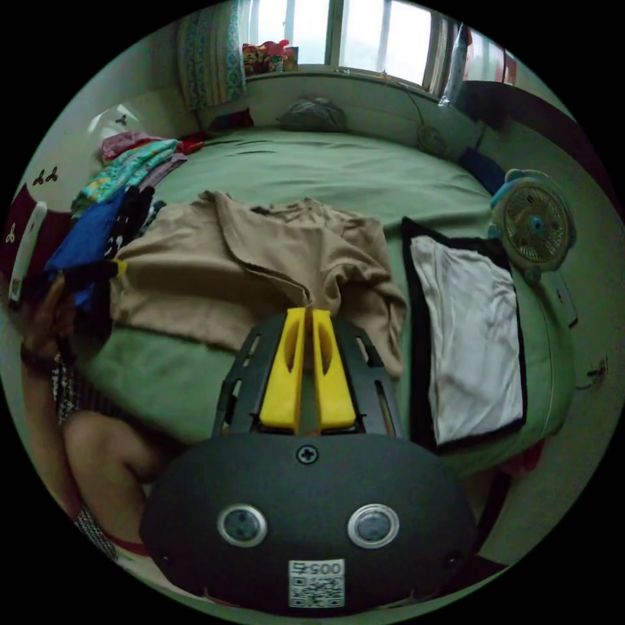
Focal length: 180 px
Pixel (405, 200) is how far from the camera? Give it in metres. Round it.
0.39
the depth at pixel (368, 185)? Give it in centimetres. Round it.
41
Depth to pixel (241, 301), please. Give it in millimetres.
261
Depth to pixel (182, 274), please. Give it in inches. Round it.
10
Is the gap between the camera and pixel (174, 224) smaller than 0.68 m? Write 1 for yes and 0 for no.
1
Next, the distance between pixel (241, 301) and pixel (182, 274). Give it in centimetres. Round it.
12
